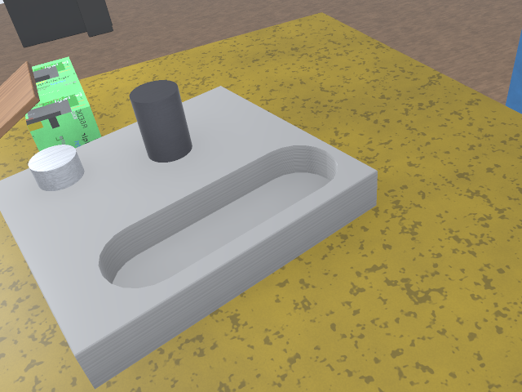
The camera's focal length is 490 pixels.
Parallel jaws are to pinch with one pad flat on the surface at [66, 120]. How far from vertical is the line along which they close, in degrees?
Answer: 90
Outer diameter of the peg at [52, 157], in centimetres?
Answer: 3.0
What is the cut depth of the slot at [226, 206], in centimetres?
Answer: 2.2
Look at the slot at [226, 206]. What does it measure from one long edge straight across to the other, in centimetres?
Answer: 5.1
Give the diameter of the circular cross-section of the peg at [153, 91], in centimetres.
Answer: 3.1
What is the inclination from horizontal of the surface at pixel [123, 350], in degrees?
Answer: 90
